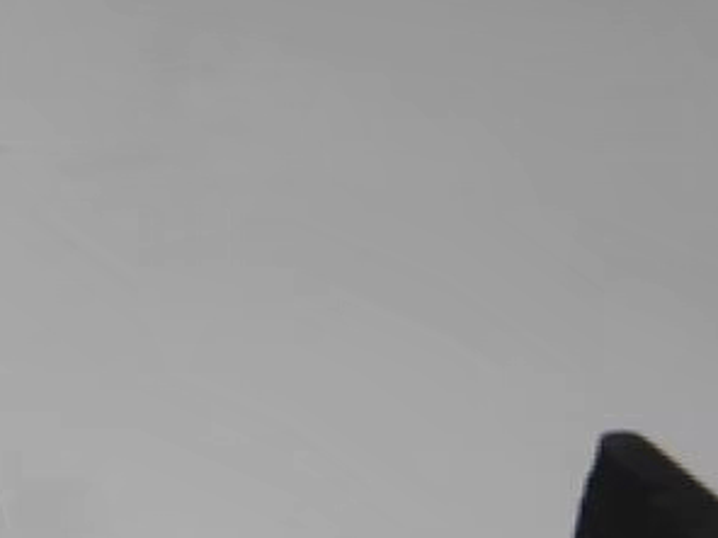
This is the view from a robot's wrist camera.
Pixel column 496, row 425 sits 12.0 in from the camera.
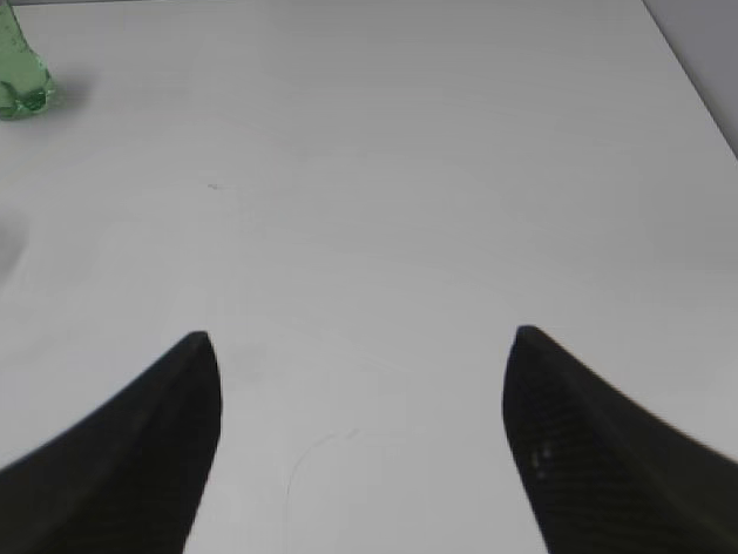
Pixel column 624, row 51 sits 18.4 in from the camera.
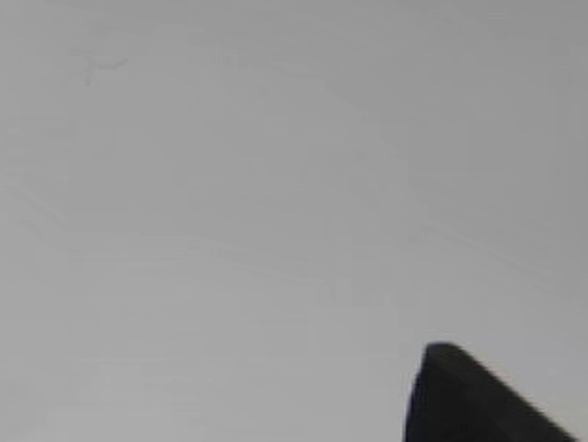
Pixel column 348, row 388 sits 11.5 in from the camera.
